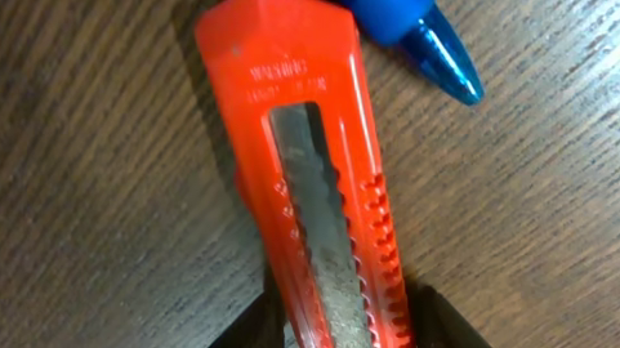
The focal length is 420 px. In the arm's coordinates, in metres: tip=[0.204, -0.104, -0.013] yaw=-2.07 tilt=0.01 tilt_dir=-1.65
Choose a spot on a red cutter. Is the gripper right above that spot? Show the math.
Red cutter: pixel (316, 183)
Where the gripper would land: (349, 309)
Gap right in the picture: about -0.006 m
Gap up in the picture: about 0.036 m
Picture right, in the arm's axes = (cos(yaw), sin(yaw)) = (cos(-2.07), sin(-2.07)) = (-0.479, -0.878)
Picture up, in the arm's axes = (-sin(yaw), cos(yaw)) = (0.878, -0.479)
Move = gap right * picture right + gap up * picture up = -0.006 * (-0.479, -0.878) + 0.036 * (0.878, -0.479) = (0.034, -0.012) m
Target = tip + move = (0.204, -0.104) + (0.034, -0.012) = (0.238, -0.116) m
Length of the move = sqrt(0.034^2 + (-0.012)^2) = 0.036 m
Lined up (within 0.02 m)? 0.036 >= 0.02, so no
